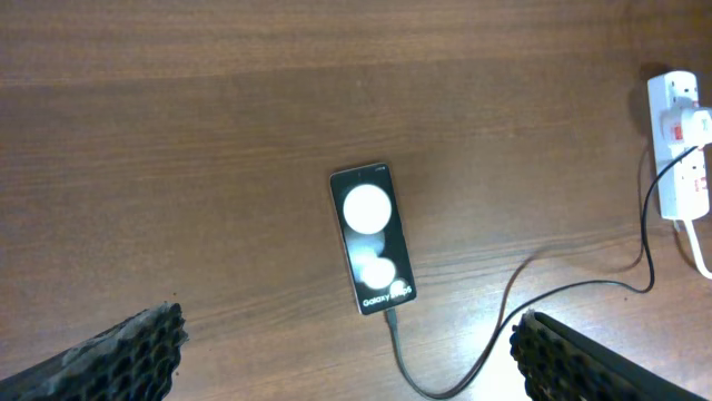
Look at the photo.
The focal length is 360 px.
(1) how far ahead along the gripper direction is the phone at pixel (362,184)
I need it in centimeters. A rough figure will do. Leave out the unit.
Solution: 31
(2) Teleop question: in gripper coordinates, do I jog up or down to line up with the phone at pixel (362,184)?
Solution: down
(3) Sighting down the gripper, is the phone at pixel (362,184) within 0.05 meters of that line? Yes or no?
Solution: No.
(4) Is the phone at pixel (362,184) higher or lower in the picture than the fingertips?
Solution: Higher.
